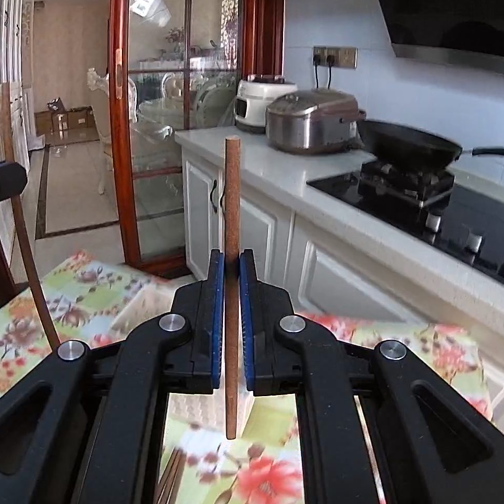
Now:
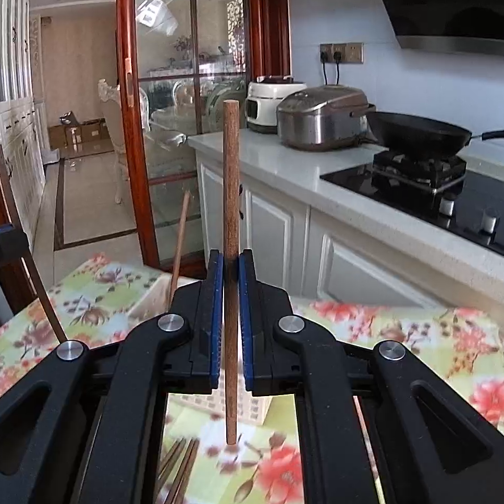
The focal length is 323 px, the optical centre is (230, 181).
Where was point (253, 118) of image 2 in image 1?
[241, 116]
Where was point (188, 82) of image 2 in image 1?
[178, 75]
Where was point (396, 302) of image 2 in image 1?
[378, 315]
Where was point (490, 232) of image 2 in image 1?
[474, 251]
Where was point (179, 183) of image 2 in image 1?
[163, 177]
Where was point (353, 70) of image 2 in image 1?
[345, 75]
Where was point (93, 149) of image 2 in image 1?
[78, 137]
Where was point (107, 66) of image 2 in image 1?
[97, 54]
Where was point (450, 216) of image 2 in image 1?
[435, 231]
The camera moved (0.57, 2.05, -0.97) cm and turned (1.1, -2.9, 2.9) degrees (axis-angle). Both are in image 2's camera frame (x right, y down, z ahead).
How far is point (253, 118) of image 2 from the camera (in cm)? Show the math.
Same point in image 1: (241, 116)
Lens distortion: small
Without the rotation = (241, 116) rotated by (-1.1, 2.9, -2.9) degrees = (254, 121)
Disparity in y = 121 - 118 = 3 px, too small to triangulate
Estimated depth: about 141.4 cm
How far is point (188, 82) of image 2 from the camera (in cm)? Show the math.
Same point in image 1: (178, 75)
Lens distortion: too large to triangulate
Estimated depth: about 153.8 cm
